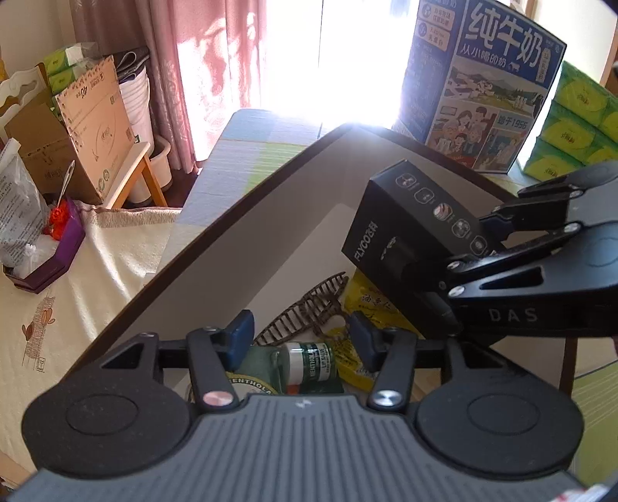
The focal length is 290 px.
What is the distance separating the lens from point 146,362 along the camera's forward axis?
7.1 centimetres

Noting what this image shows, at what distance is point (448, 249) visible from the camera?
142mm

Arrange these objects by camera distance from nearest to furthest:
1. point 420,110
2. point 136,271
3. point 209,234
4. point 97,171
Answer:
1. point 209,234
2. point 420,110
3. point 136,271
4. point 97,171

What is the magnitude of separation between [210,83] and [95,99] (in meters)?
0.635

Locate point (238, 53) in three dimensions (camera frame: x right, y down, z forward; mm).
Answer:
(-290, -860, 1056)

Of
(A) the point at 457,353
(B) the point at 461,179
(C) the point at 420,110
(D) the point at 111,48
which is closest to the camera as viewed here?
(A) the point at 457,353

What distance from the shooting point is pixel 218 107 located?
1.288 meters

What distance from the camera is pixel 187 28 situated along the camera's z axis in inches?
36.31

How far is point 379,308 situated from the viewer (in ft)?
0.786

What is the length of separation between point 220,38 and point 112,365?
138.6cm

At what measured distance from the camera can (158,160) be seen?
1216 millimetres

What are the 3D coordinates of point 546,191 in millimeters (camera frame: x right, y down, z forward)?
(148, -33, 128)

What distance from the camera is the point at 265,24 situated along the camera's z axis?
0.955m

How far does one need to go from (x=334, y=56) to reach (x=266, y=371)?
1.474 metres

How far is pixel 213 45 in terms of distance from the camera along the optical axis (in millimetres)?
1027

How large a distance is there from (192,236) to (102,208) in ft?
2.045

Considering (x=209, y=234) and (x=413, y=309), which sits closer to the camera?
(x=209, y=234)

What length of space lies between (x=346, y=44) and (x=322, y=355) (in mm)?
1494

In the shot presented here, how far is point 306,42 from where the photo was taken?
1.129 meters

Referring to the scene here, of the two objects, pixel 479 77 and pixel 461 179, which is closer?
pixel 461 179

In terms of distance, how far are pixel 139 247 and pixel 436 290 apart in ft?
2.190

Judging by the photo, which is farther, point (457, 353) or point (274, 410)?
point (457, 353)

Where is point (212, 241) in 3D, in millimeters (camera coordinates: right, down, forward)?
(-54, -3, 165)
